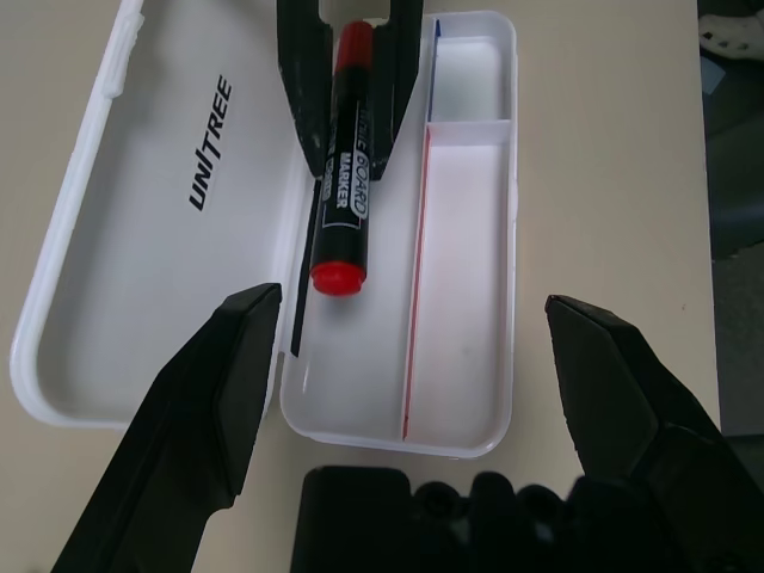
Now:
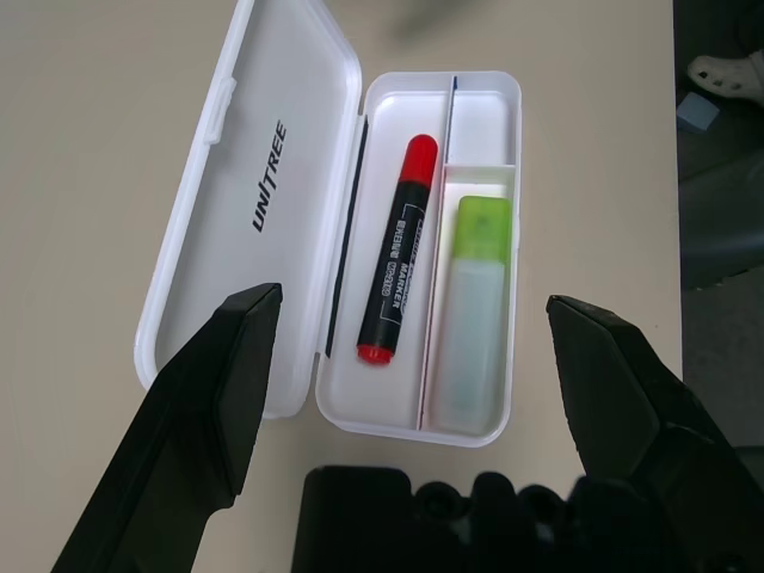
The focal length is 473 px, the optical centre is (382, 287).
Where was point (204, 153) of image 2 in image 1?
[105, 108]
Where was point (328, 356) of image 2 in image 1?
[296, 355]
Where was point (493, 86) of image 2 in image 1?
[483, 30]
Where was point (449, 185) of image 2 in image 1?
[433, 149]
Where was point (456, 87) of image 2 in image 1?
[439, 34]
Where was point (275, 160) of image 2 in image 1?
[217, 123]
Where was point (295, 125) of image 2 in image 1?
[243, 82]
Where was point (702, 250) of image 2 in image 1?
[721, 217]
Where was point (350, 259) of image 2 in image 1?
hidden
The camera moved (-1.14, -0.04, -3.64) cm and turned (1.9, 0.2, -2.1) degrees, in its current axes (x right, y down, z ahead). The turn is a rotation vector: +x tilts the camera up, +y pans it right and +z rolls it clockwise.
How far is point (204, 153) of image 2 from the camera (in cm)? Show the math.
Match in image 1: (105, 108)
Lens distortion: small
With the camera's turn undone = (105, 108) rotated by (-1.9, -0.2, 2.1) degrees = (113, 115)
Shift in x = 113 - 204 = -91 px
Pixels from centre = 113 - 382 = -269 px
Depth = (focal length · move right - pixels from centre · move ahead) / shift = (473 · (-1.14) - (-269) · (-3.64)) / (-91) = (-539.22 - 979.16) / (-91) = -1518.38 / (-91) = 16.7 cm
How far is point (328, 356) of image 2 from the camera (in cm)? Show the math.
Match in image 1: (296, 355)
Lens distortion: small
With the camera's turn undone = (296, 355) rotated by (-1.9, -0.2, 2.1) degrees = (291, 368)
Shift in x = 291 - 328 = -37 px
Pixels from centre = 291 - 382 = -91 px
Depth = (focal length · move right - pixels from centre · move ahead) / shift = (473 · (-1.14) - (-91) · (-3.64)) / (-37) = (-539.22 - 331.24) / (-37) = -870.46 / (-37) = 23.5 cm
